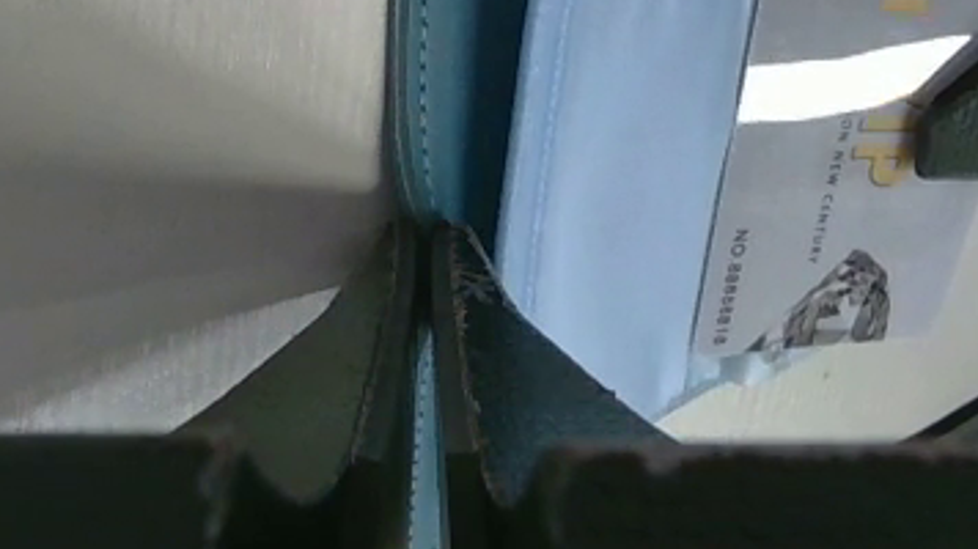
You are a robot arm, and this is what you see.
Operator: Check the distance from my fingertips to the pale credit card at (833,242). Give it in inches. Leave out the unit.
Robot: 3.6
